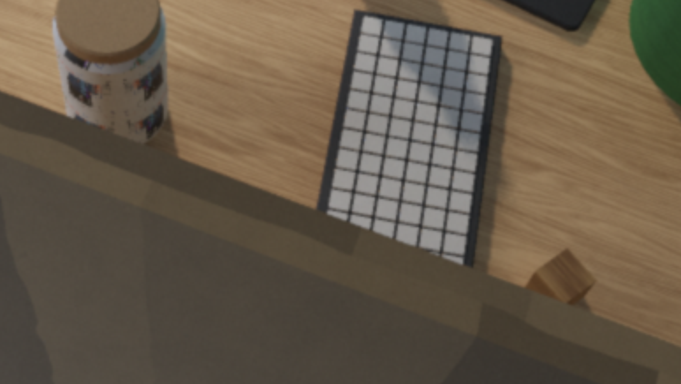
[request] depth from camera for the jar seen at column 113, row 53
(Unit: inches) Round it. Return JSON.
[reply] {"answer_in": 35}
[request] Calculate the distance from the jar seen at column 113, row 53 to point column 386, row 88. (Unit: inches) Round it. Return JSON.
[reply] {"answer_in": 10}
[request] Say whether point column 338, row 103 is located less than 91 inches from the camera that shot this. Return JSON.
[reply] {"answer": true}
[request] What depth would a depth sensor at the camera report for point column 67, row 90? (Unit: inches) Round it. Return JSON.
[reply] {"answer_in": 38}
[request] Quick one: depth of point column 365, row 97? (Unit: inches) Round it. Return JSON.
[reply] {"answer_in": 41}
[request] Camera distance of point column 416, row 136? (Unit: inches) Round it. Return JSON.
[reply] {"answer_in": 41}
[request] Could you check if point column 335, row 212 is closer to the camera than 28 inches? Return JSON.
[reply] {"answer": false}
